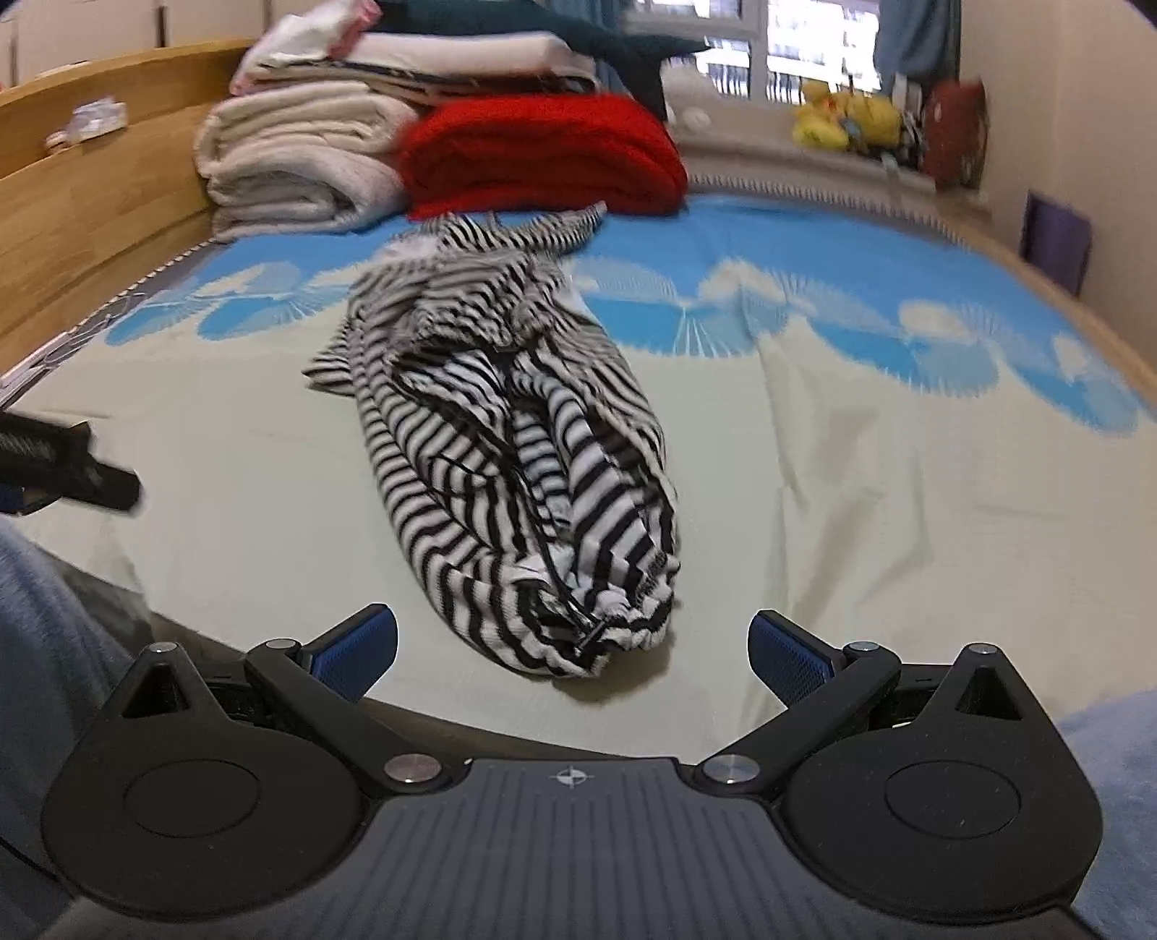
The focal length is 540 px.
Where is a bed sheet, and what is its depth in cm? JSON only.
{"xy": [905, 458], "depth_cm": 40.0}
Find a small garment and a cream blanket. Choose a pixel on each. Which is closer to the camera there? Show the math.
Small garment: pixel (512, 429), depth ≈ 37.1 cm
Cream blanket: pixel (343, 116), depth ≈ 88.1 cm
Comparison: 37.1 < 88.1
Closer to the camera: small garment
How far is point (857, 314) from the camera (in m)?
0.63
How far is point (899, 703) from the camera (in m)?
0.08
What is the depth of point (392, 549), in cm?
32.3
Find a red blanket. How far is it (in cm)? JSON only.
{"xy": [528, 151], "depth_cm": 88.1}
